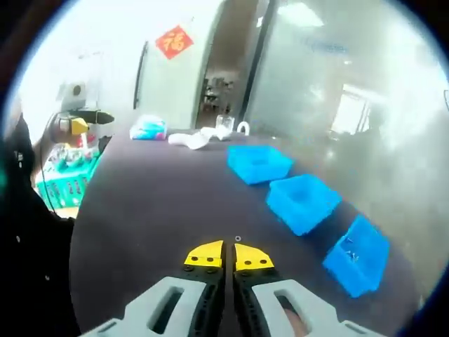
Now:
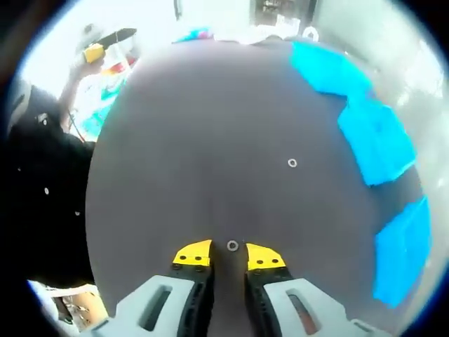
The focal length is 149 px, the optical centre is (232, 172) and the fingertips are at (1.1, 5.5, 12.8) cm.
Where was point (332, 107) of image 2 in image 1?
[261, 192]
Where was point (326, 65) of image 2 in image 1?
[254, 162]
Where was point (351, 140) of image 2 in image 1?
[277, 211]
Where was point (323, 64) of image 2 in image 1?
[252, 162]
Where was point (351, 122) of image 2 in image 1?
[275, 198]
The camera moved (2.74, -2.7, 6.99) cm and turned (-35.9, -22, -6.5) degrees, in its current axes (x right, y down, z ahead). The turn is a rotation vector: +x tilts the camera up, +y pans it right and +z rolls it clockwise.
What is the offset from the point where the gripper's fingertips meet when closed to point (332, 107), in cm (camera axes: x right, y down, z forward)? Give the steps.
Same point in image 1: (261, 192)
Lens distortion: too large to triangulate
Depth by eye ~ 18.6 cm
Right of the camera ~ 16.5 cm
Down from the camera ~ -10.8 cm
Offset = (right, down, depth) - fingertips = (16.5, -10.8, 18.6) - (1.1, 5.5, 12.8) = (15.4, -16.3, 5.8) cm
Between the fingers? no
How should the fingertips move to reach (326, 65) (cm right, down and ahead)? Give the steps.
Same point in image 1: (254, 162)
Lens distortion: too large to triangulate
Depth by eye ~ 15.5 cm
Right of the camera ~ 15.0 cm
Down from the camera ~ -17.2 cm
Offset = (right, down, depth) - fingertips = (15.0, -17.2, 15.5) - (1.1, 5.5, 12.8) = (13.9, -22.7, 2.7) cm
Between the fingers? no
